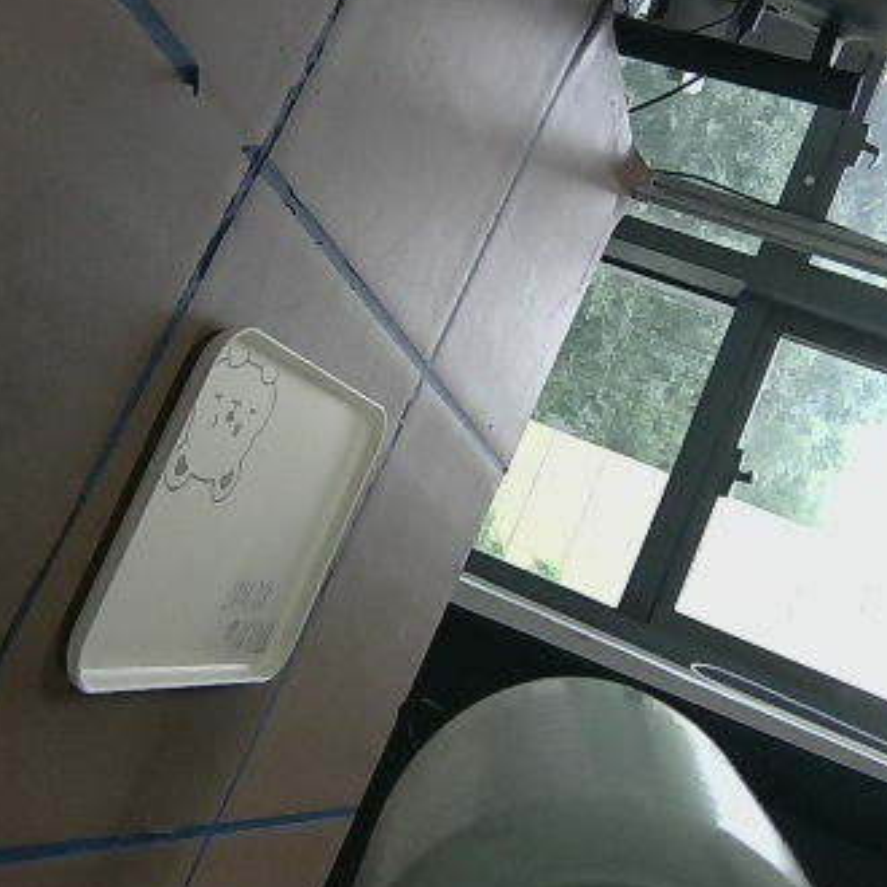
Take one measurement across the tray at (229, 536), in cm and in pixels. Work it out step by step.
Physical size ~ 22.4 cm
Edges: (162, 687), (307, 360)
Apparent size = sqrt((307 - 162)**2 + (687 - 360)**2) = 358 px
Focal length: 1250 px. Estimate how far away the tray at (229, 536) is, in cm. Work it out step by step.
Depth = focal length * physical size / apparent size = 1250 * 22.4 / 358 = 78.2 cm
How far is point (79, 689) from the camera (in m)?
0.69
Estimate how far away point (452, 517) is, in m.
1.30
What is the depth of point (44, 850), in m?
0.72
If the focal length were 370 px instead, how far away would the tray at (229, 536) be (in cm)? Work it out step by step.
Depth = focal length * physical size / apparent size = 370 * 22.4 / 358 = 23.2 cm
